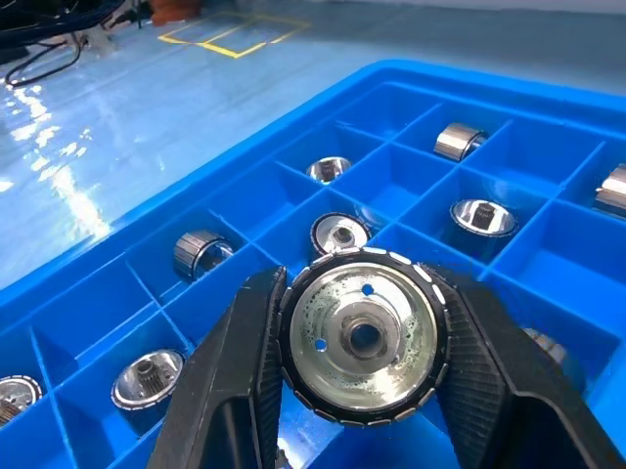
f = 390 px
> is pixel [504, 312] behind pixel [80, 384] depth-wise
No
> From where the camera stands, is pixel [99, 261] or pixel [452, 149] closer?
Of pixel [99, 261] and pixel [452, 149], nearest the camera position is pixel [99, 261].
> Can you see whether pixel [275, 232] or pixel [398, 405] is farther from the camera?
In this photo, of pixel [275, 232] and pixel [398, 405], the more distant one is pixel [275, 232].
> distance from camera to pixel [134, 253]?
The distance from the camera to pixel [134, 253] is 198 mm.
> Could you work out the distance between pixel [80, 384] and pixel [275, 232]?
The segment joining pixel [80, 384] and pixel [275, 232] has a length of 106 mm.
